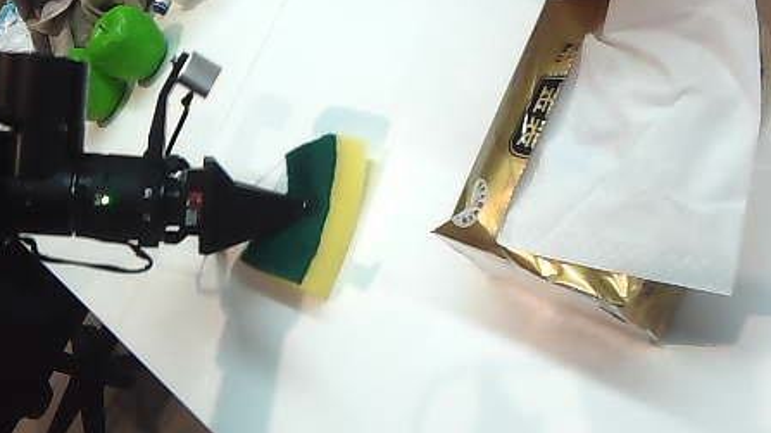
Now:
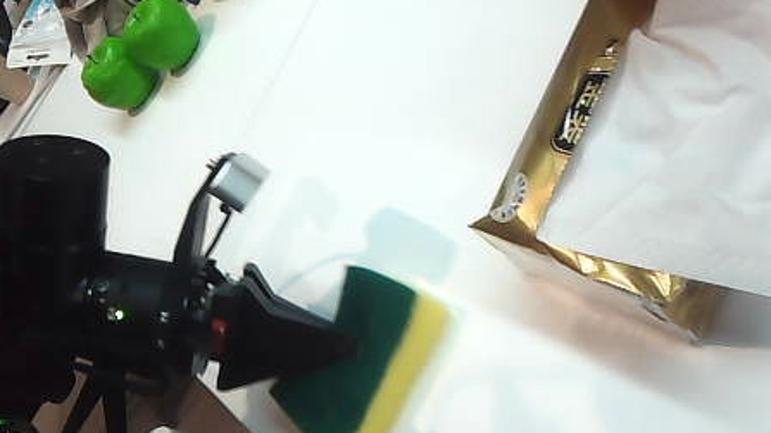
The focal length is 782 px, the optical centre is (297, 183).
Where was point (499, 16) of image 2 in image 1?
[460, 22]
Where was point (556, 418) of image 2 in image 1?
[522, 421]
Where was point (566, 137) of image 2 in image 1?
[524, 141]
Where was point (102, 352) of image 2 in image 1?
moved
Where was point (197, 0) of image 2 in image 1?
[164, 10]
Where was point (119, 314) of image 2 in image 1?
moved
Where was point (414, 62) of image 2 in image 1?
[379, 69]
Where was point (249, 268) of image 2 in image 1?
moved
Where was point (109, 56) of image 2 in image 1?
hidden
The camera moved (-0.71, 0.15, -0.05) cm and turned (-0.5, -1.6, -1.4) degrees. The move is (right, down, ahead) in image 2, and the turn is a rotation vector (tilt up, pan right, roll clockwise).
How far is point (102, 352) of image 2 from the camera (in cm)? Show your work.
In image 1: it moved, so can't triangulate
Estimated depth ≈ 43.9 cm
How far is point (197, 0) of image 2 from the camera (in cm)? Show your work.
In image 1: (164, 10)
Lens distortion: small
With the camera's turn undone = (164, 10) rotated by (0.5, 1.6, 1.4) degrees = (190, 1)
Shift in x = 190 - 197 = -7 px, too small to triangulate
Estimated depth ≈ 93.1 cm
